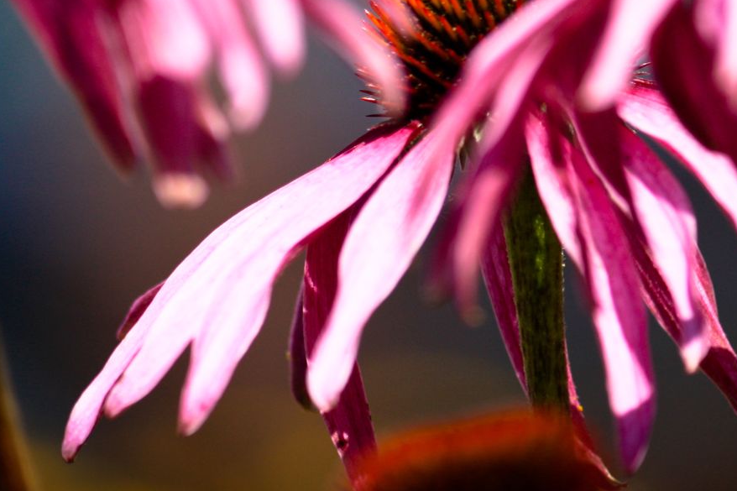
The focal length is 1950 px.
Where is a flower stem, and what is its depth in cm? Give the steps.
Pixel: (537, 297)
Edges: (525, 172), (551, 407)
Span in the image = √((551 − 525)² + (407 − 172)²) = 236 px
Real span ≈ 2.9 cm
Depth = focal length × real span ÷ span in the image = 1950 × 2.9 ÷ 236 = 24.0 cm
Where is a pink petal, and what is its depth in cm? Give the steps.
Pixel: (600, 278)
Edges: (542, 120), (639, 465)
Span in the image = √((639 − 542)² + (465 − 120)²) = 358 px
Real span ≈ 4.2 cm
Depth = focal length × real span ÷ span in the image = 1950 × 4.2 ÷ 358 = 22.9 cm
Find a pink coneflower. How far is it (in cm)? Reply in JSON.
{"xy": [530, 172], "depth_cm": 24.7}
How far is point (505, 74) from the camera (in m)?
0.183
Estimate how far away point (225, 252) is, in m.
0.240
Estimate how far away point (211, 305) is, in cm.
23.1
